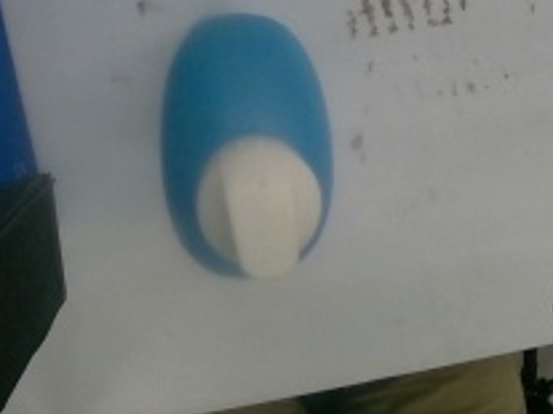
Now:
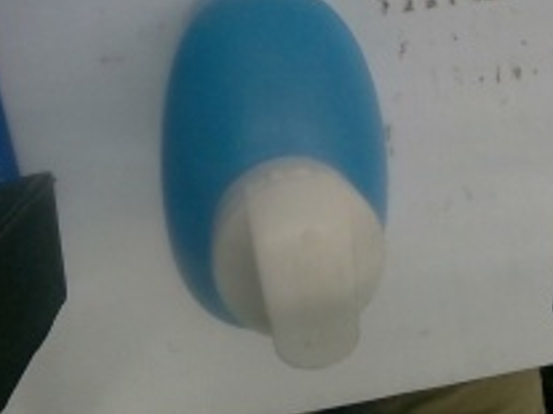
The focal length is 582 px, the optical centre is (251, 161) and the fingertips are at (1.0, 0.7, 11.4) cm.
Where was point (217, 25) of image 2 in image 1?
[209, 48]
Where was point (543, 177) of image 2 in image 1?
[498, 179]
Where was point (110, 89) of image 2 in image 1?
[118, 103]
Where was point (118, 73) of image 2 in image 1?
[125, 90]
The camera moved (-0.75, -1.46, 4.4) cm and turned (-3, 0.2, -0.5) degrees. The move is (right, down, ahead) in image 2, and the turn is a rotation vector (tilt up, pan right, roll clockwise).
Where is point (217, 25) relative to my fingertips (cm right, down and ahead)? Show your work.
Match in image 1: (209, 48)
Lens distortion: small
Corrected for the turn = (209, 48) rotated by (3, -0.2, 0.5) degrees = (208, 16)
Shift in x = 208 - 217 = -9 px, too small to triangulate
Estimated depth ≈ 26.1 cm
Right of the camera = (x - centre x) × depth / focal length = (217 - 251) × 26.1 / 582 = -1.5 cm
Down from the camera = (y - centre y) × depth / focal length = (25 - 161) × 26.1 / 582 = -6.1 cm
From the fingertips = (right, down, depth) - fingertips = (-1.5, -6.1, 26.1) - (1.0, 0.7, 11.4) = (-2.5, -6.8, 14.7) cm
Between the fingers? no
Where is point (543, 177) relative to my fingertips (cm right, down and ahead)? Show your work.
Match in image 1: (498, 179)
Lens distortion: small
Corrected for the turn = (498, 179) rotated by (3, -0.2, 0.5) degrees = (495, 151)
Shift in x = 495 - 543 = -48 px
Pixels from centre = 495 - 251 = 244 px
Depth = (focal length × move right - pixels from centre × move ahead) / shift = (582 × (-0.75) - 244 × 4.4) / (-48) = (-436.5 - 1073.6) / (-48) = -1510.1 / (-48) = 31.5 cm
Right of the camera = (x - centre x) × depth / focal length = (543 - 251) × 31.5 / 582 = 15.8 cm
Down from the camera = (y - centre y) × depth / focal length = (177 - 161) × 31.5 / 582 = 0.9 cm
From the fingertips = (right, down, depth) - fingertips = (15.8, 0.9, 31.5) - (1.0, 0.7, 11.4) = (14.8, 0.2, 20.1) cm
Between the fingers? no
